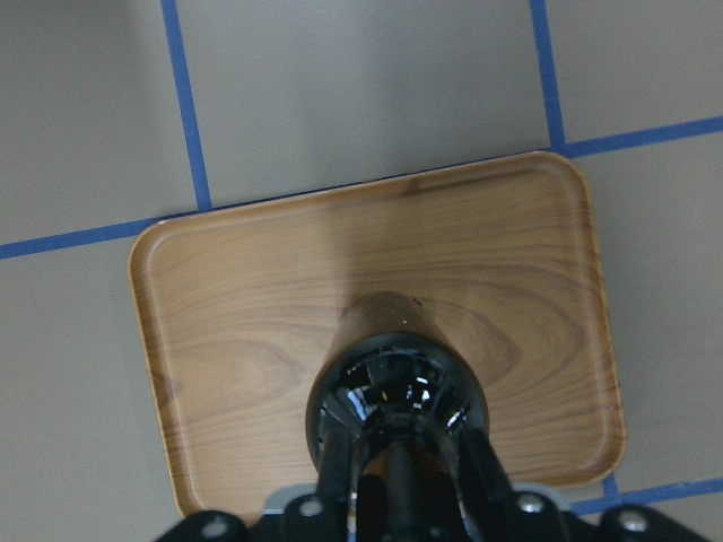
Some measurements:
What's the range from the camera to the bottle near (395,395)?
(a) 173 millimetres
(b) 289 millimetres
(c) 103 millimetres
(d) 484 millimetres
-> a
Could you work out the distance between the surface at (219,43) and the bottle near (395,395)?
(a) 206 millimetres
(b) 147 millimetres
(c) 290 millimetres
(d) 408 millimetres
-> c
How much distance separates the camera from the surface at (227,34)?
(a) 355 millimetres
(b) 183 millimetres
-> a
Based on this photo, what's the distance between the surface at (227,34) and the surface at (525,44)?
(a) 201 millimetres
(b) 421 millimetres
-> a
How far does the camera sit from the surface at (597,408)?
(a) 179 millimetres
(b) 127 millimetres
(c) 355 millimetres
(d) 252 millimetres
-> c
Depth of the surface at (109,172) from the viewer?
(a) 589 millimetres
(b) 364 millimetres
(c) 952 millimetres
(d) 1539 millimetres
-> b
